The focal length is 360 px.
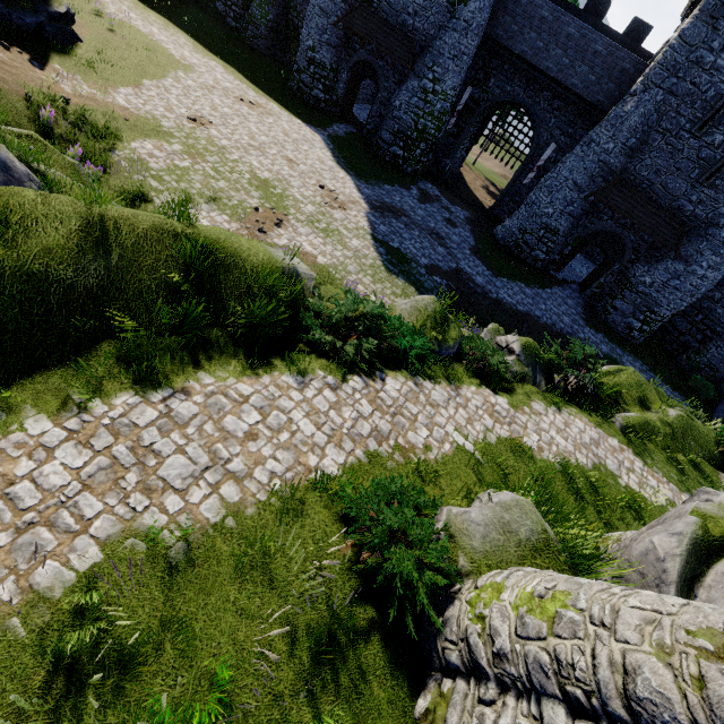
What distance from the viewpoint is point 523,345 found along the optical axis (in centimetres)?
1248

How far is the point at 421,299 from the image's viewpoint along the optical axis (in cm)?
1196

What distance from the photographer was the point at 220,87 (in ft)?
70.6

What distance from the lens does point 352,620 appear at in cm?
477

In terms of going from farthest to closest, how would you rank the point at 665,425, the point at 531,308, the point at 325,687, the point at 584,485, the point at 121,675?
1. the point at 531,308
2. the point at 665,425
3. the point at 584,485
4. the point at 325,687
5. the point at 121,675

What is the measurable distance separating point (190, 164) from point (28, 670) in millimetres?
17015

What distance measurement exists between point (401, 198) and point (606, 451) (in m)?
18.4

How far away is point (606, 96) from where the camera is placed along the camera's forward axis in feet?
71.4

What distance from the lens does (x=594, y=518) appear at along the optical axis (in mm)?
9195

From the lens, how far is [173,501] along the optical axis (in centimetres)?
505

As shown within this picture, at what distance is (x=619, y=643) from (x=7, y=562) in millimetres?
6536

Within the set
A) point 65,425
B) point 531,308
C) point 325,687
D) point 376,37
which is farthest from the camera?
point 376,37

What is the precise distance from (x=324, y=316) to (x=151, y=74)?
791 inches

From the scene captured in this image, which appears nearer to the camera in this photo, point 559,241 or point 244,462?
point 244,462

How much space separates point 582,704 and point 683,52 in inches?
1058

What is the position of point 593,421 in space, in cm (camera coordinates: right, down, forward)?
(794, 204, 1242)

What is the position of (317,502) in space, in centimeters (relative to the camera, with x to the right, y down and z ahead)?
(-73, 229, 589)

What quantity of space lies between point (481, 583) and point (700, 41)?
86.3 ft

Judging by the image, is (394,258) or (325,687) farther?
(394,258)

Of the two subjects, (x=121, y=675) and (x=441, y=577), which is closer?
(x=121, y=675)

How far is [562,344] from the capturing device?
19.8m

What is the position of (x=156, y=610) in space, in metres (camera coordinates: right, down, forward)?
(-2.44, 2.95, 4.30)

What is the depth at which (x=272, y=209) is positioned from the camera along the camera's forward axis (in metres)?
15.8
